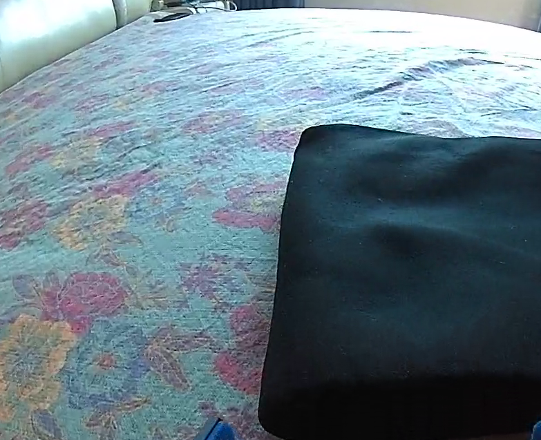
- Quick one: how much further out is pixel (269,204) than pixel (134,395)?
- About 4.9 inches.
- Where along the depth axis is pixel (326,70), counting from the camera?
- About 24.8 inches.
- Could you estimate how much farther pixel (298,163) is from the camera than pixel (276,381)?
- About 5.6 inches.
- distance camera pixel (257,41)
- About 34.5 inches.
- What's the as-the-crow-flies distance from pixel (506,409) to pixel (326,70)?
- About 23.1 inches.
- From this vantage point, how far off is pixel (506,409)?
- About 5.0 inches.
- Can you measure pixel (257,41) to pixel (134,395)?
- About 33.0 inches.
